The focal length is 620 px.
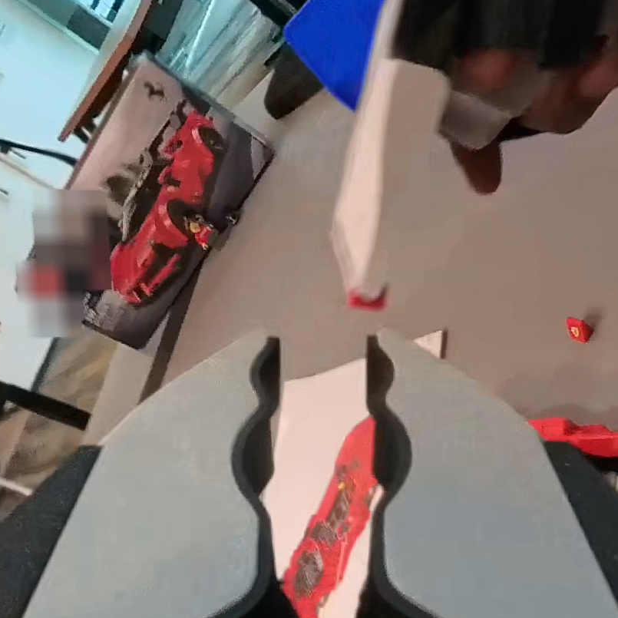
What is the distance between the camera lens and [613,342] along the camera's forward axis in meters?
0.225

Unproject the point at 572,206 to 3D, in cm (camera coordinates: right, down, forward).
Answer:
(11.6, -4.3, 27.6)

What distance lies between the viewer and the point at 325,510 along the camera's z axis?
30.5cm

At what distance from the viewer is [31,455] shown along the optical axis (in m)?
3.921

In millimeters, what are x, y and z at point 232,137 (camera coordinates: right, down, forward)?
(-71, -156, 612)

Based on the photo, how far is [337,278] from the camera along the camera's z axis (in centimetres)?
41.5

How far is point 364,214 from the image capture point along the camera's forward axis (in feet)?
0.504

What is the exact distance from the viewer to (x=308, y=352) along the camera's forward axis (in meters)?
0.398

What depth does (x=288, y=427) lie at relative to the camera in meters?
0.371

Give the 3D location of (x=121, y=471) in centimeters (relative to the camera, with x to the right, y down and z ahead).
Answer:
(-2.7, 2.4, 8.8)

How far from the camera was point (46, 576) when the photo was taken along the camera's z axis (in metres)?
0.071

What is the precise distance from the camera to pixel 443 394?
103mm
